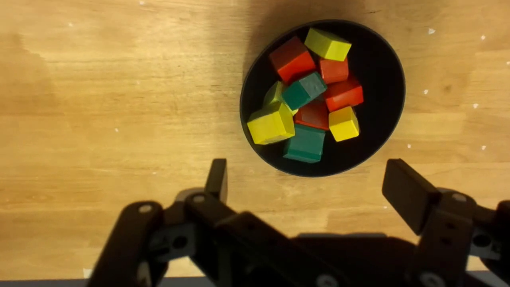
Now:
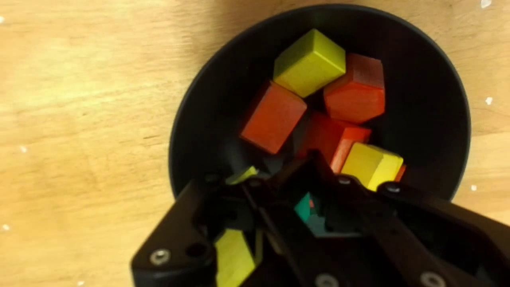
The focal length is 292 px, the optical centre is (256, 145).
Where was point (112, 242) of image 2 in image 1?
[179, 149]
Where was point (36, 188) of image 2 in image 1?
[140, 108]
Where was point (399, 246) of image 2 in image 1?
on the gripper
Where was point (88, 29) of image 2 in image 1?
[191, 15]
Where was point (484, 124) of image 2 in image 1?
[420, 106]
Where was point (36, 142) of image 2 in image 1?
[146, 79]
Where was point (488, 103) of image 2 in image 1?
[425, 93]
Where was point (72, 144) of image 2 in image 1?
[167, 83]
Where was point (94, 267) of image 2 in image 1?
[164, 164]
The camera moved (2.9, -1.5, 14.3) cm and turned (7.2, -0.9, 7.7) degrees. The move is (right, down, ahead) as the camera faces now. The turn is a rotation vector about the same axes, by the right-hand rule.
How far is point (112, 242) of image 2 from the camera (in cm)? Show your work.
In image 1: (179, 149)
Lens distortion: small
Without the rotation = (179, 149) rotated by (-7.2, 0.9, -7.7) degrees = (187, 196)
Disparity in x = 187 - 112 = 75 px
Pixels from centre = 187 - 256 = -69 px
Depth = (focal length * move right - pixels from centre * move ahead) / disparity = (292 * 2.9 - (-69) * 14.3) / 75 = (846.8 - (-986.7)) / 75 = 1833.5 / 75 = 24.4 cm
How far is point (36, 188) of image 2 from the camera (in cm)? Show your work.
In image 1: (140, 108)
Lens distortion: small
Without the rotation = (140, 108) rotated by (-7.2, 0.9, -7.7) degrees = (144, 160)
Disparity in x = 144 - 36 = 108 px
Pixels from centre = 144 - 256 = -112 px
Depth = (focal length * move right - pixels from centre * move ahead) / disparity = (292 * 2.9 - (-112) * 14.3) / 108 = (846.8 - (-1601.6)) / 108 = 2448.4 / 108 = 22.7 cm
